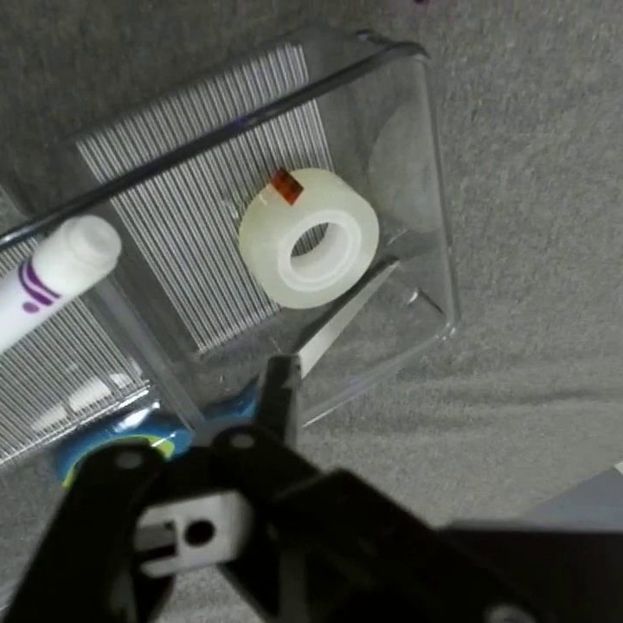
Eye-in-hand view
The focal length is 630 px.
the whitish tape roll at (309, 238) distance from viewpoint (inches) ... 11
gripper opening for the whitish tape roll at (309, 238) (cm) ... 6
